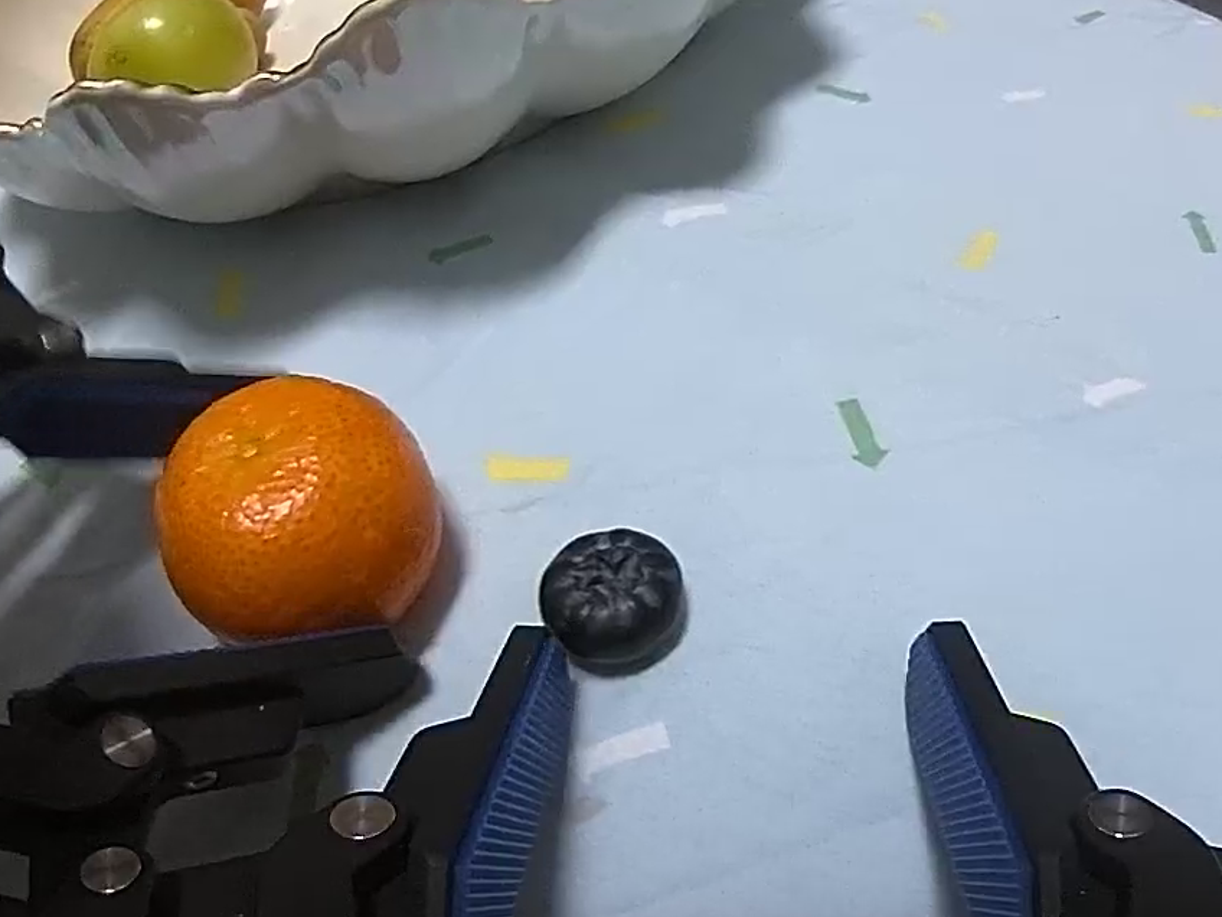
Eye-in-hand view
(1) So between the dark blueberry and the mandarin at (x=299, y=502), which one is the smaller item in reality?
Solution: the dark blueberry
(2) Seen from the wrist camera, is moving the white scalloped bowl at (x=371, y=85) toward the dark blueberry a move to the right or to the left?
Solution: right
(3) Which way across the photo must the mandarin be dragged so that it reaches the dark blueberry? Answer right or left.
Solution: right
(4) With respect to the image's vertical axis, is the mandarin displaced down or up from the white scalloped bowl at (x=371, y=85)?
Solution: down
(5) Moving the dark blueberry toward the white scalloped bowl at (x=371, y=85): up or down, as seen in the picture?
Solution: up
